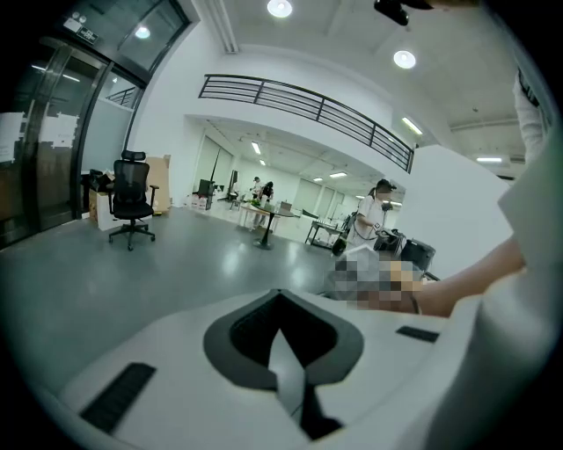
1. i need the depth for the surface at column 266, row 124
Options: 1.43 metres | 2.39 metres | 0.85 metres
2.39 metres
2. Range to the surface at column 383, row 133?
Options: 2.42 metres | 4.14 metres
2.42 metres
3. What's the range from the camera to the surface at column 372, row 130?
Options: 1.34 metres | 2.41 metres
2.41 metres
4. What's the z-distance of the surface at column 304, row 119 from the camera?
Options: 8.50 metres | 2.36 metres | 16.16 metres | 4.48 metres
2.36 metres
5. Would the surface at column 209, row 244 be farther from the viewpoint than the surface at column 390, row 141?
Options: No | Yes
No
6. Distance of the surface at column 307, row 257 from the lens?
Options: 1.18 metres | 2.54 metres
2.54 metres
